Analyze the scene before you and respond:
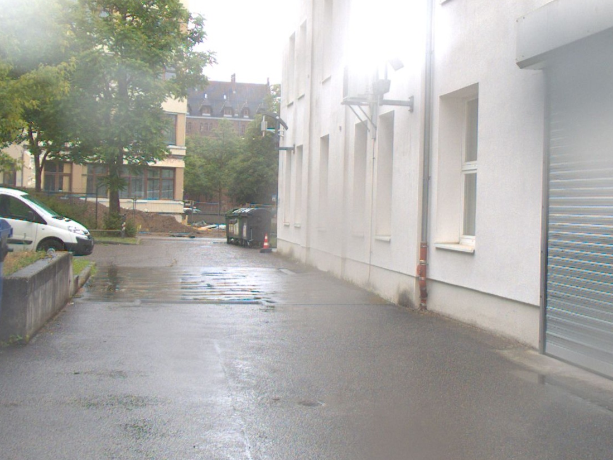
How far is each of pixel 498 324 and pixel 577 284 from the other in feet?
7.66

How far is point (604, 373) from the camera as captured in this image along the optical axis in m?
9.15

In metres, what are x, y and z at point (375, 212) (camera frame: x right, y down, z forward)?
(1.36, -0.32, 17.81)

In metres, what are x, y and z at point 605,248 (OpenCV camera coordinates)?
(3.05, 0.18, 9.16)

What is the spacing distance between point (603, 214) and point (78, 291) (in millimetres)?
10508

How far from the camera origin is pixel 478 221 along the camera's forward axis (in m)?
12.5

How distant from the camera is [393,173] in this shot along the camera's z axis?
57.9ft

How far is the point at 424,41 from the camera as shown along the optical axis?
1485cm

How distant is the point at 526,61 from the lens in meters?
10.3

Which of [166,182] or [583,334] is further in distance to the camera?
[166,182]

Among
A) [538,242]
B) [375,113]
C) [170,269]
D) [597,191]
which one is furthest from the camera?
[170,269]

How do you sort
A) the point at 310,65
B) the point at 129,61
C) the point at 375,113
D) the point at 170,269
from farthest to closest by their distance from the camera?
1. the point at 129,61
2. the point at 310,65
3. the point at 170,269
4. the point at 375,113

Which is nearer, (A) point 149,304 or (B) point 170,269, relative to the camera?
(A) point 149,304

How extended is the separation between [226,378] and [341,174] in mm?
12279

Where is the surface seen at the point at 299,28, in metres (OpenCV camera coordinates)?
(-0.21, -5.81, 27.13)

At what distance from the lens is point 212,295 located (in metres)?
17.0

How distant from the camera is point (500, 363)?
32.2 ft

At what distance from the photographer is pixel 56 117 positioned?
38.5 m

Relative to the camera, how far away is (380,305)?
1558cm

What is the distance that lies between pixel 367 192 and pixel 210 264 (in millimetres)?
7684

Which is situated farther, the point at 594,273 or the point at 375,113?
the point at 375,113

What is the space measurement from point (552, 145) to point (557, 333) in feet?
6.73

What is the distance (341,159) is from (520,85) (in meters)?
9.42
